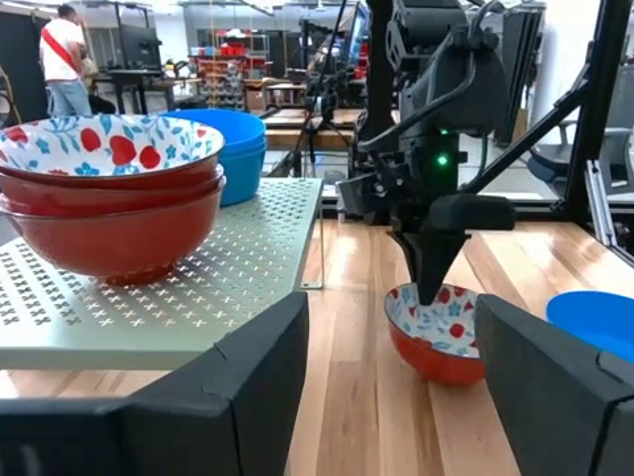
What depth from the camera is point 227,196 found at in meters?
0.403

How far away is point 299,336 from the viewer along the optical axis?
0.091 meters

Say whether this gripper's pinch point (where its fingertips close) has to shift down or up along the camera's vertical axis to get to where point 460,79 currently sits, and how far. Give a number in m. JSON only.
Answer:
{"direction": "up", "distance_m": 0.140}

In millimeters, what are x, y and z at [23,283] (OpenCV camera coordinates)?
(-177, 28, 276)

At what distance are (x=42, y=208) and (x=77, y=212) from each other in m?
0.017

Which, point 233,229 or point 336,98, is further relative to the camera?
point 336,98

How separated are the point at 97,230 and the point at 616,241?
701 mm

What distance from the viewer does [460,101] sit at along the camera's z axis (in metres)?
0.315

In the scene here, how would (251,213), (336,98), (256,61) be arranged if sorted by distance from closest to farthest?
(251,213) → (336,98) → (256,61)

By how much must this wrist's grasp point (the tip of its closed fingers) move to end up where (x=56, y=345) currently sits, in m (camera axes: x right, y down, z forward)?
(-0.144, 0.031, 0.106)

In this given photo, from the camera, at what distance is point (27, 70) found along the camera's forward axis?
3.803 metres

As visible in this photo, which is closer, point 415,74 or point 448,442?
point 448,442

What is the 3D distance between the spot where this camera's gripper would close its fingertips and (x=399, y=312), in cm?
30.8

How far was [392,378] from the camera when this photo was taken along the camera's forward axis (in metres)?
0.377

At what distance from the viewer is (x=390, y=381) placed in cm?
37.5

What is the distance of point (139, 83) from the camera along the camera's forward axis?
14.917 feet

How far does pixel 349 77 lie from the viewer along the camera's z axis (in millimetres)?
1914

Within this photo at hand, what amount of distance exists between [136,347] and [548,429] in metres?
0.187

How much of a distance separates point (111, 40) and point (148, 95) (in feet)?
1.921

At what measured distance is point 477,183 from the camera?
700 mm

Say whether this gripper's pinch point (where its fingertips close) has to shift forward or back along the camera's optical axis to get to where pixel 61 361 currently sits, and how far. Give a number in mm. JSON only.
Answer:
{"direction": "forward", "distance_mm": 105}

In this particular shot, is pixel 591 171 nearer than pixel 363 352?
No

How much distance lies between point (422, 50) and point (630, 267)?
17.14 inches

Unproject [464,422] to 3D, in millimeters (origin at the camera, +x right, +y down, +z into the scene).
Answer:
(116, 145, 324)

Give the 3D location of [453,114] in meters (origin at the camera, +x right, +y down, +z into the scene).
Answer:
(0.105, -0.095, 0.320)

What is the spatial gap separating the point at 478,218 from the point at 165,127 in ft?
0.782

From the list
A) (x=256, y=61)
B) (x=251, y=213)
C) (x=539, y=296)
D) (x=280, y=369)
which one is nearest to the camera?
(x=280, y=369)
